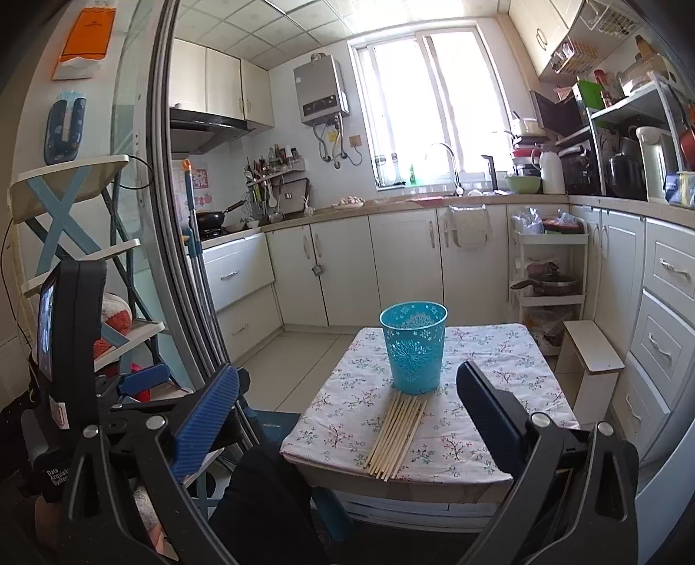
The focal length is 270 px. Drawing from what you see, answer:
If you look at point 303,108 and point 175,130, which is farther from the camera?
point 303,108

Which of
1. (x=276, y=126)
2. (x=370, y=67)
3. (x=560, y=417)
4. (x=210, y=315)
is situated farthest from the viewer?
(x=276, y=126)

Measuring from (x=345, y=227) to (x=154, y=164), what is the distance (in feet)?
3.699

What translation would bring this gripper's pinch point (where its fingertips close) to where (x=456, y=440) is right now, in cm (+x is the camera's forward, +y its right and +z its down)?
(22.6, 17.4, 20.4)

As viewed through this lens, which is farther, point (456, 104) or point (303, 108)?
point (303, 108)

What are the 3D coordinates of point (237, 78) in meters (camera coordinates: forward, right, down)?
(1.451, -0.855, -1.656)

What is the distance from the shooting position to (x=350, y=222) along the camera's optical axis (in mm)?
1452

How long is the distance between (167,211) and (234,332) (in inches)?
42.82

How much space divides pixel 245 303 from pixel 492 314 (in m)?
1.429

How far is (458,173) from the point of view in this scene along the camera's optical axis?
164.3 centimetres

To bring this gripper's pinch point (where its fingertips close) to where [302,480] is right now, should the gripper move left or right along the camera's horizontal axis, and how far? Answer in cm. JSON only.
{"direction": "left", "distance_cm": 8.3}

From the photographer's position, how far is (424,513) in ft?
1.775

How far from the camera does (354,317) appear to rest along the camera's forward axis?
65.04 inches

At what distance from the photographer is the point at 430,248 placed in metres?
1.336

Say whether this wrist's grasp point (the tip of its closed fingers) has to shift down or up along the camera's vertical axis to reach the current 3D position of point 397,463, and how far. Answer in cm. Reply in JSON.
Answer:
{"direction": "down", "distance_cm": 22.4}

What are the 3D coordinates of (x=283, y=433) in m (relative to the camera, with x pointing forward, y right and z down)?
(0.935, -0.254, 0.566)

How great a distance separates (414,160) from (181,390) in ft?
6.281

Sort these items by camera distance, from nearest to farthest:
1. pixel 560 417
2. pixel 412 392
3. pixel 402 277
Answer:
1. pixel 560 417
2. pixel 412 392
3. pixel 402 277

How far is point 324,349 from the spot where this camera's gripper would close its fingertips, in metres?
1.494

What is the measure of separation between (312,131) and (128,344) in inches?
79.42

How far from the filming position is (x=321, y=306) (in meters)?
1.708

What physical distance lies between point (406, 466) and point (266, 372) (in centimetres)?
124.0

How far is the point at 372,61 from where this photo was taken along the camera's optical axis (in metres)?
1.538

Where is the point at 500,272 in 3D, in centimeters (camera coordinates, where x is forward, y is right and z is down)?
(122.3, 78.8, -9.5)

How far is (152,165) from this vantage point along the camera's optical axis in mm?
428

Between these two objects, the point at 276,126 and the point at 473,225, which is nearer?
the point at 473,225

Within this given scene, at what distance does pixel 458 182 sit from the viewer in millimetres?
1505
